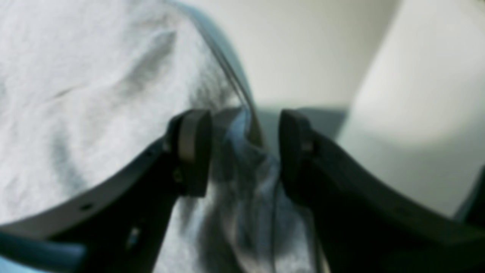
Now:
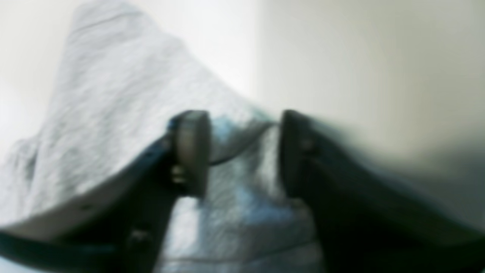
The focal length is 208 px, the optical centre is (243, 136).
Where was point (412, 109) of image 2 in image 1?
[273, 63]
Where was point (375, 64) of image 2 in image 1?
[238, 25]
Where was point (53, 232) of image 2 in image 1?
on the gripper
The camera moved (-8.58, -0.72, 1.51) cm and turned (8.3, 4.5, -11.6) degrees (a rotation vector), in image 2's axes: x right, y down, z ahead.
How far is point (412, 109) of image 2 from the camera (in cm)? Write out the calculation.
Match in image 1: (273, 63)
Lens distortion: small
Corrected for the turn = (273, 63) rotated by (-8.3, -4.5, 11.6) degrees = (266, 101)
Shift in x = 266 - 412 = -146 px
Pixels from centre = 266 - 243 = 23 px
Depth = (focal length * move right - pixels from centre * move ahead) / shift = (208 * (-8.58) - 23 * 1.51) / (-146) = (-1784.64 - 34.73) / (-146) = -1819.37 / (-146) = 12.5 cm
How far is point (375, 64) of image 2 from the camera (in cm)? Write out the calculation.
Match in image 1: (238, 25)
Lens distortion: small
Corrected for the turn = (238, 25) rotated by (-8.3, -4.5, 11.6) degrees = (241, 60)
Shift in x = 241 - 375 = -134 px
Pixels from centre = 241 - 243 = -2 px
Depth = (focal length * move right - pixels from centre * move ahead) / shift = (208 * (-8.58) - (-2) * 1.51) / (-134) = (-1784.64 - (-3.02)) / (-134) = -1781.62 / (-134) = 13.3 cm
